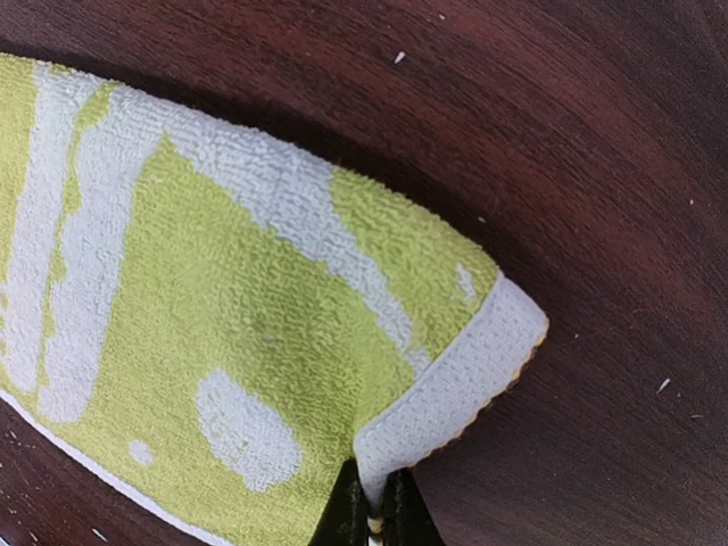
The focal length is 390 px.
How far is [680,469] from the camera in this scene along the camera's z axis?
0.087m

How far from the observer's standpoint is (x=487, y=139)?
0.240ft

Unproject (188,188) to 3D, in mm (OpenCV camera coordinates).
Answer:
(-38, -17, 74)

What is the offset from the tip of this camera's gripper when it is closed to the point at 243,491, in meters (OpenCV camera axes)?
(-0.037, 0.008, 0.000)

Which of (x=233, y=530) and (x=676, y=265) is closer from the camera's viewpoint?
(x=676, y=265)

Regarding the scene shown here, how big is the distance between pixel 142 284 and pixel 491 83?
9.1cm

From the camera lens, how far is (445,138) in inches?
2.91

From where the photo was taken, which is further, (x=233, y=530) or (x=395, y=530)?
(x=233, y=530)

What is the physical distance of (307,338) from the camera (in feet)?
0.258

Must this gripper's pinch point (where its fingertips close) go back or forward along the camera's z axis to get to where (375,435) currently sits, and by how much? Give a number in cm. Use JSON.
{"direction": "back", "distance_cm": 1.7}

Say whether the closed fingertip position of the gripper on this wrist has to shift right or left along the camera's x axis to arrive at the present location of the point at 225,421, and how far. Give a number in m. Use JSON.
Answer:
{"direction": "left", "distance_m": 0.037}

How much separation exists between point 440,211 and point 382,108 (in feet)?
0.079

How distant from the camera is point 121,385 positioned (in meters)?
0.089

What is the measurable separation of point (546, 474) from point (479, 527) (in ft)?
0.089

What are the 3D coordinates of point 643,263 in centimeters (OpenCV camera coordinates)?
(6.4, -0.2, 7.5)

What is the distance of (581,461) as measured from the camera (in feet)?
0.290

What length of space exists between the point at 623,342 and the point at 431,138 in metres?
0.067

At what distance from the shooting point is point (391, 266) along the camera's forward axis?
0.231 feet

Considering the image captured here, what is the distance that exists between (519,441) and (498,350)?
37 millimetres

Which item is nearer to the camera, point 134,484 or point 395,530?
point 395,530

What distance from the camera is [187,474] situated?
0.309 feet

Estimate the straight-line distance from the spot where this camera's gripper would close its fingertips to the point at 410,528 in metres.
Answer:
0.032

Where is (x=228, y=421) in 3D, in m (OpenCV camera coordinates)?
(-0.035, 0.037, 0.086)

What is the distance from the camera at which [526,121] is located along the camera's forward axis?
7.1 centimetres
